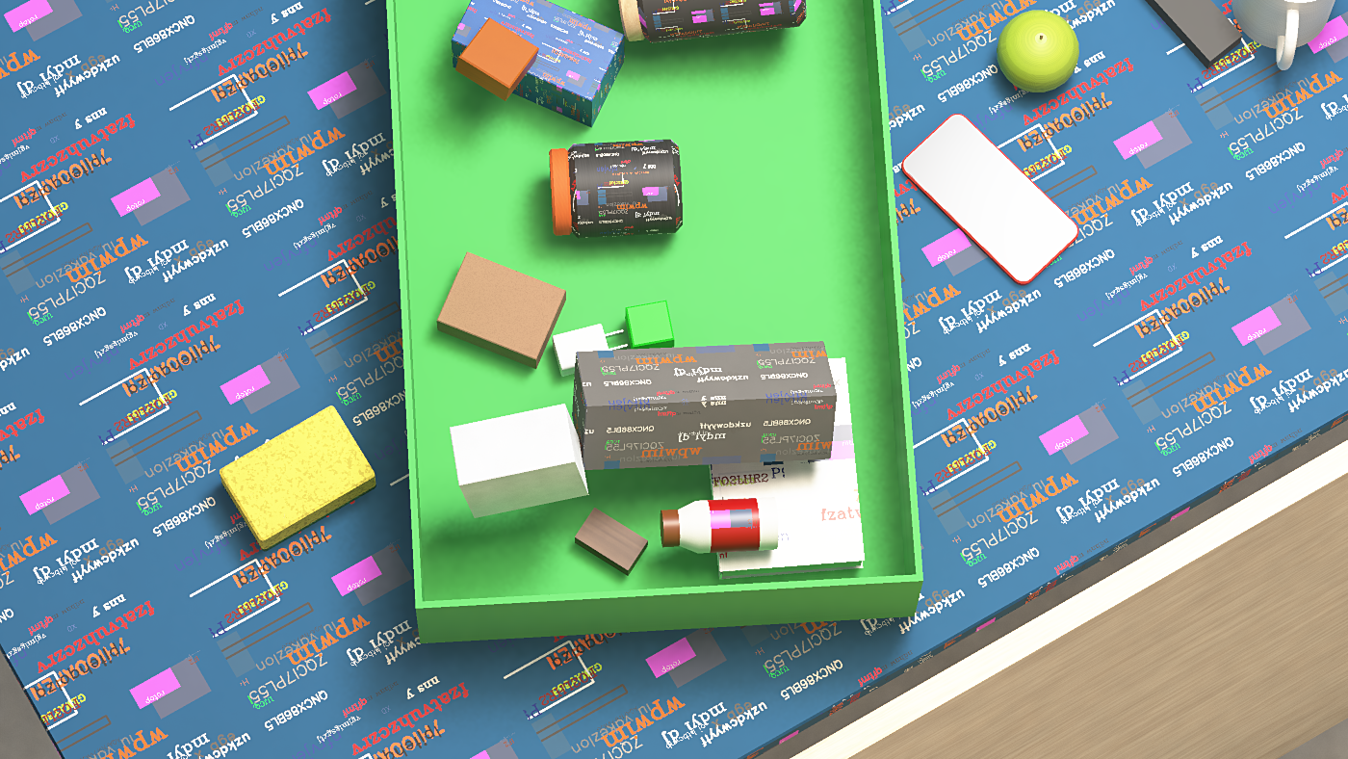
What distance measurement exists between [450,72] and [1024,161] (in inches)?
19.00

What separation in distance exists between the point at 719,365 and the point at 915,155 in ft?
0.93

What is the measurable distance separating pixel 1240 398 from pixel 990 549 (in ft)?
0.80

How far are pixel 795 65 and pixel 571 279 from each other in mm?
264

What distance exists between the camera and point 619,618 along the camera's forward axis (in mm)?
4359

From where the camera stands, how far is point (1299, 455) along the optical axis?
5221 millimetres

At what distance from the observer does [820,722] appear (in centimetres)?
514.1

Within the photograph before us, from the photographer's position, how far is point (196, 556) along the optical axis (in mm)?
4417

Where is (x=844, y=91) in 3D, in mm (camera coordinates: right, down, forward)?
(142, -240, 4532)

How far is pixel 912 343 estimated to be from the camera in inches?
176.22

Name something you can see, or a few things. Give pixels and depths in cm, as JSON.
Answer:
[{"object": "box", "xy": [518, 460], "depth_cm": 427.5}, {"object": "block", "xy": [497, 59], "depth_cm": 443.0}]

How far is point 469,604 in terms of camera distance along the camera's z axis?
4286 millimetres

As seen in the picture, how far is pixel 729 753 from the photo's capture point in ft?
14.37

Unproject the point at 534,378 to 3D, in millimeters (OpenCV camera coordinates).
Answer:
(-114, -1, 4460)

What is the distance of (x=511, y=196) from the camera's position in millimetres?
4503
